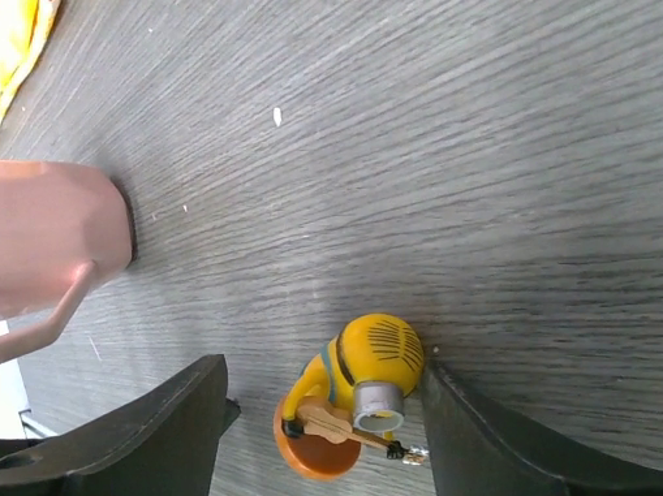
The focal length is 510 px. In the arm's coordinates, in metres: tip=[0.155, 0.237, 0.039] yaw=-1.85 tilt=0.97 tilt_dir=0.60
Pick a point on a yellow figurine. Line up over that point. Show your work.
Yellow figurine: pixel (369, 367)
Spot straight below the gripper: (322, 373)
Offset right in the image ≈ 0.021 m
Offset up in the image ≈ 0.009 m
Image right, in the arm's axes = (cos(yaw), sin(yaw)) = (cos(-1.85), sin(-1.85)) = (-0.276, -0.961)
Image up, in the arm's axes = (-sin(yaw), cos(yaw)) = (0.961, -0.276)
Move = offset right × image right + offset up × image up = 0.021 × (-0.276, -0.961) + 0.009 × (0.961, -0.276) = (0.003, -0.023) m
New position = tip + move = (0.155, 0.237) + (0.003, -0.023) = (0.158, 0.214) m
Distance to move = √(0.003² + (-0.023)²) = 0.023 m
Lined up to begin with (within 0.02 m)? 0.023 ≥ 0.02, so no
